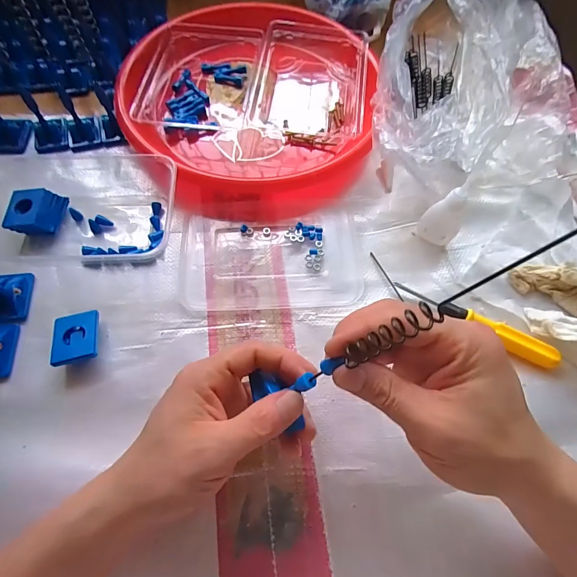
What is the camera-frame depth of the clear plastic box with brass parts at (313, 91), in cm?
41.5
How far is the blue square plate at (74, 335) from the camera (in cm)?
29.1
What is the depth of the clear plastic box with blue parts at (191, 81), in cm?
41.3
